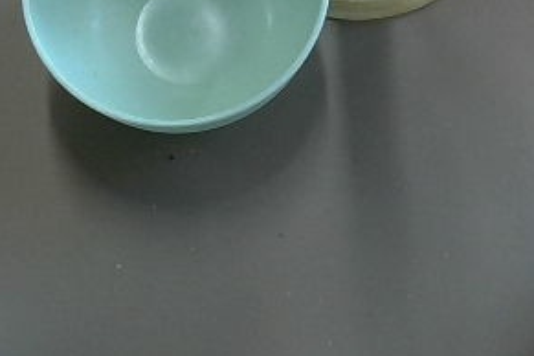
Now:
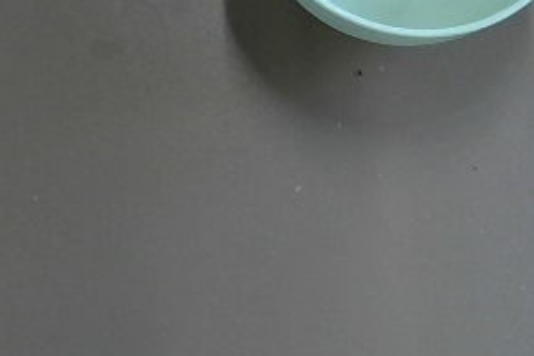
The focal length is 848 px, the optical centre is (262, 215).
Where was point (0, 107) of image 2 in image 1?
out of view
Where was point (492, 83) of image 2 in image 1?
[294, 157]
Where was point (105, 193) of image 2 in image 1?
out of view
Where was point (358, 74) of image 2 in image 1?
[171, 158]
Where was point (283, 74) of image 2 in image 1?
[102, 167]
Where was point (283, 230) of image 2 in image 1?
[106, 307]
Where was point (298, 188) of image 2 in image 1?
[118, 268]
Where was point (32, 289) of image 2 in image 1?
out of view
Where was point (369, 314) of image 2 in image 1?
out of view
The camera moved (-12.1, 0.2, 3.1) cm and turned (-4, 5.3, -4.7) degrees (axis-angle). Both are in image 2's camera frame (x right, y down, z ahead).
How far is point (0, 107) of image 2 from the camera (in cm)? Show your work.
Match in image 1: out of view, so can't triangulate
Depth by eye ≈ 35.9 cm
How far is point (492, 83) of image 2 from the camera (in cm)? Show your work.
Match in image 1: (294, 157)
Lens distortion: small
Without the rotation = (294, 157) rotated by (4, -5.3, 4.7) degrees = (223, 97)
Shift in x = 223 − 492 = -269 px
Pixels from centre = 223 − 262 = -39 px
Depth = (focal length × move right − pixels from centre × move ahead) / shift = (848 × (-12.1) − (-39) × 3.1) / (-269) = (-10260.8 − (-120.9)) / (-269) = -10139.9 / (-269) = 37.7 cm
